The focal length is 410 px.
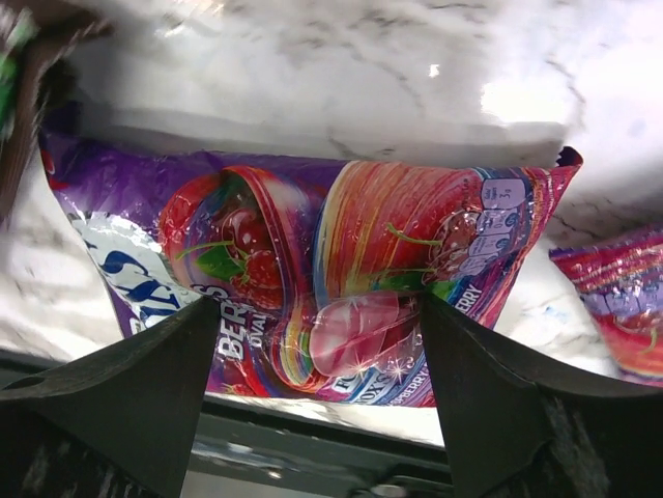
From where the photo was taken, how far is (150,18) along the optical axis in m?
0.101

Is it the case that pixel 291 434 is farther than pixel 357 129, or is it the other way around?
pixel 291 434

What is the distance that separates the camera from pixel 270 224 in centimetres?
11.4

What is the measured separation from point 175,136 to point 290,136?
0.118 ft

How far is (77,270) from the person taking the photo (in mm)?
176

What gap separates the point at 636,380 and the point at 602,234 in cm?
7.2

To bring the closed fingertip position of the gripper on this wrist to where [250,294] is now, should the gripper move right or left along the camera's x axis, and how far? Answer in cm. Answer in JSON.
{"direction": "left", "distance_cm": 2.1}

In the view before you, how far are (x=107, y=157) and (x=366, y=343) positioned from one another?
0.327 ft

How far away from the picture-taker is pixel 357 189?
0.369ft

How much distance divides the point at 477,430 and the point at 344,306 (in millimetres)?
54

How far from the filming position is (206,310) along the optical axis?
0.132 metres

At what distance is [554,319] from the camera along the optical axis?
17.2cm

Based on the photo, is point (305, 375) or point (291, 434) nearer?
point (305, 375)

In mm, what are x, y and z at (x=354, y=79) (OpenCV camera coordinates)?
(5, -46, 108)

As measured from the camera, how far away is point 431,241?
115mm

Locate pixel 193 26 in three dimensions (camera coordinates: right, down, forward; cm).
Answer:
(-3.6, -5.7, 10.2)

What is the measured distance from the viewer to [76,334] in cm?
21.6

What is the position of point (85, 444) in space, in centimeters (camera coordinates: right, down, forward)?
(-4.3, 3.3, 6.9)

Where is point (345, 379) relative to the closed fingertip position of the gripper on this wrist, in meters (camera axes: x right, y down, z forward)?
(0.010, 0.028, 0.002)

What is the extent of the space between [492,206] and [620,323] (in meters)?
0.073

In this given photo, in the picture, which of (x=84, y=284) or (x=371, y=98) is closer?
(x=371, y=98)

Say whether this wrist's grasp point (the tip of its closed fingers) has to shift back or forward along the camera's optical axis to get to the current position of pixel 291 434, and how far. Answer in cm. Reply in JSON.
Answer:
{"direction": "forward", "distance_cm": 14.3}

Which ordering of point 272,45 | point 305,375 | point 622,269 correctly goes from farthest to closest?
1. point 305,375
2. point 622,269
3. point 272,45

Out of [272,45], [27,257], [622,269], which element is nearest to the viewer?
[272,45]

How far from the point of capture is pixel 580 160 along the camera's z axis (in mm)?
112

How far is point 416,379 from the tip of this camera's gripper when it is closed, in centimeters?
4.8

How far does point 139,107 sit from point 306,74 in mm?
51
